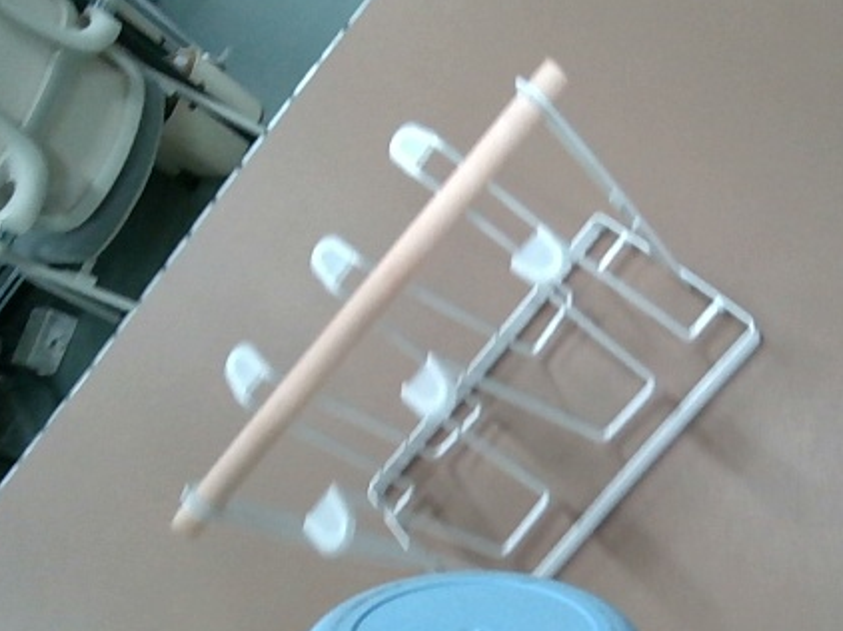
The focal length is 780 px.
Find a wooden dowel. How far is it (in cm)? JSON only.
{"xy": [514, 122], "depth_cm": 31.0}
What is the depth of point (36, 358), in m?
2.161
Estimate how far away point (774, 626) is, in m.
0.360
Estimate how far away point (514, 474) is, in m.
0.455
